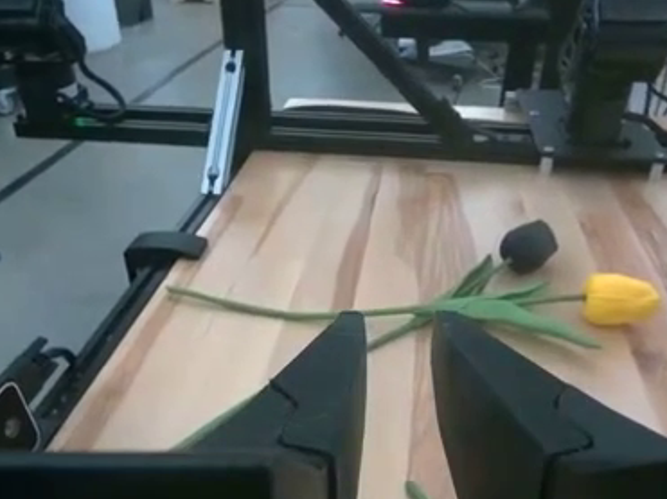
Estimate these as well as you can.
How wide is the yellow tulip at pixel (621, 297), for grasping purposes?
About 46 mm.
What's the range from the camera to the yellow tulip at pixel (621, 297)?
About 367 mm.
